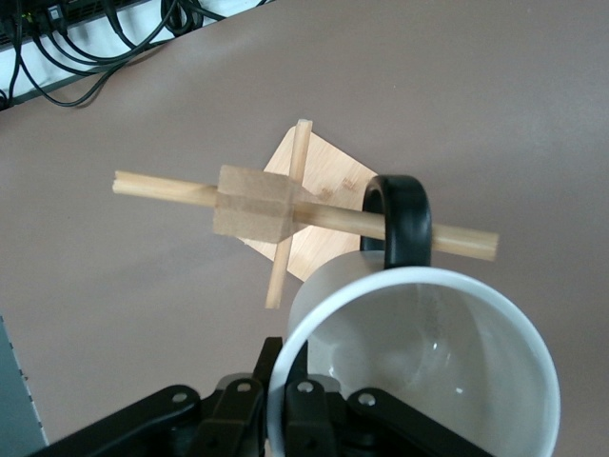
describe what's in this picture A black gripper holds a white mug with its black handle by a wooden peg stand on a plain brownish-grey surface, with black cables in the top left corner.
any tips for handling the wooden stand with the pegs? Hold it steady by the upright post or base so it doesn't tip over.
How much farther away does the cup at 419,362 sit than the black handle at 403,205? 0.058m
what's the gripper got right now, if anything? It's gripping a white mug with a black handle by its wall.
